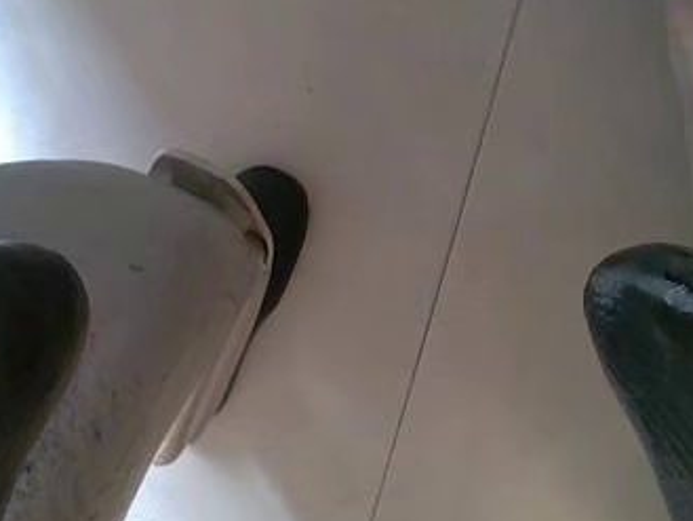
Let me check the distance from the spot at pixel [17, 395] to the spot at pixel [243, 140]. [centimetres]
55.4 centimetres
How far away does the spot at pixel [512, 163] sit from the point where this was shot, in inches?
25.0 inches
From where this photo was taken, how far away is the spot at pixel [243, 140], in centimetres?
63.0 centimetres
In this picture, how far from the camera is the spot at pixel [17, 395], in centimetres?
8.8 centimetres
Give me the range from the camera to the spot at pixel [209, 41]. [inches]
24.5 inches
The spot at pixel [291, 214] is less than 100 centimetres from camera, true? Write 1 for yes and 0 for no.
1
